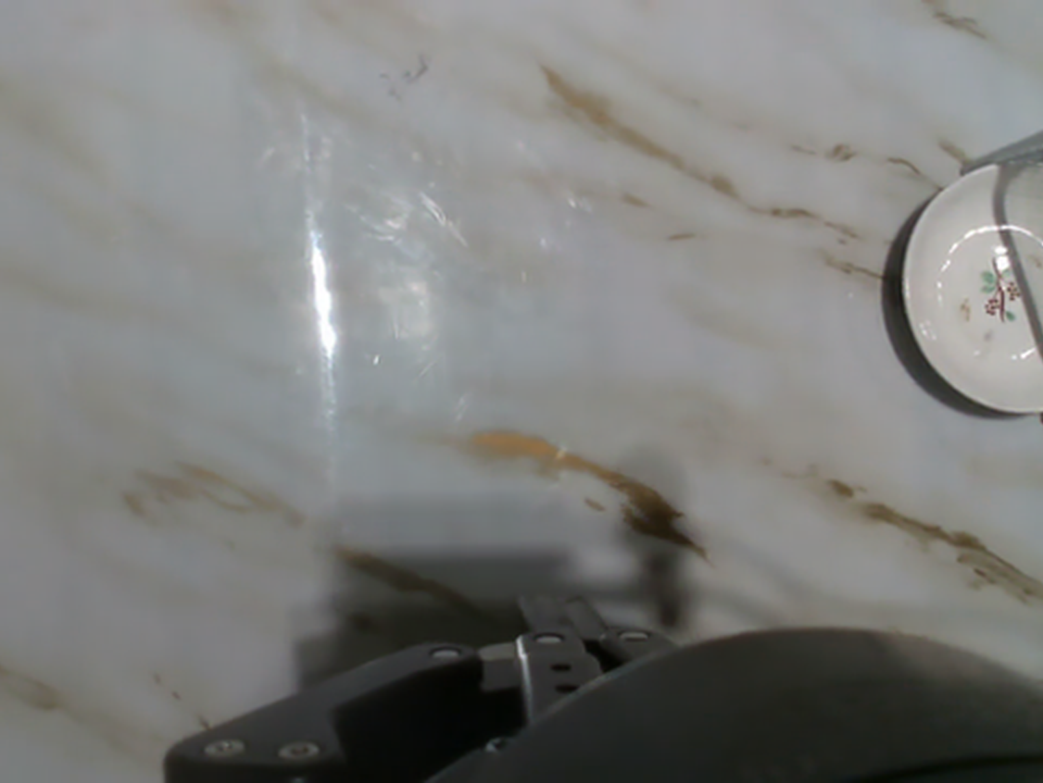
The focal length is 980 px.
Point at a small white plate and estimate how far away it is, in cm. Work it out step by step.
Pixel: (965, 305)
Endpoints: (937, 197), (1008, 412)
Size in pixels = √((1008 − 937)² + (412 − 197)²) = 226 px
True size ≈ 9.3 cm
Depth = focal length × true size / size in pixels = 980 × 9.3 / 226 = 40.3 cm
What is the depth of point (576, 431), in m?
0.413
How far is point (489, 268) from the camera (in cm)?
41.3
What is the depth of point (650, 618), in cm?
41.2
